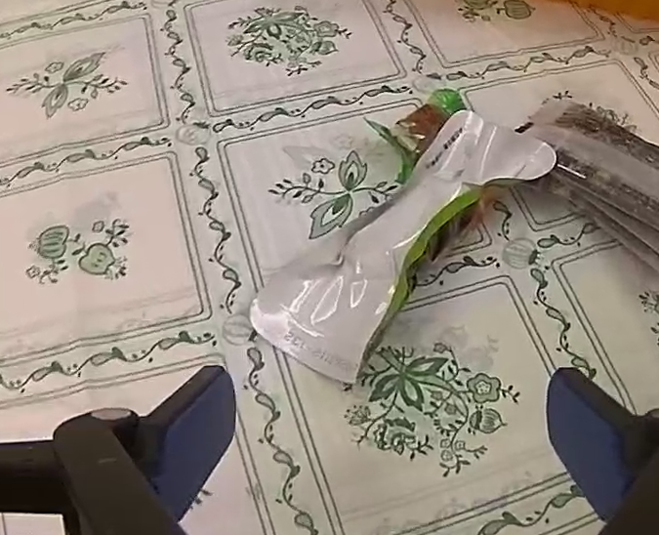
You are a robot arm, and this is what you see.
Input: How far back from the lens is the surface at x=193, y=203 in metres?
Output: 0.267
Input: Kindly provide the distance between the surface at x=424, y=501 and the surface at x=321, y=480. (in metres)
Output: 0.031
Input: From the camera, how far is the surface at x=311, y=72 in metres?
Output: 0.303
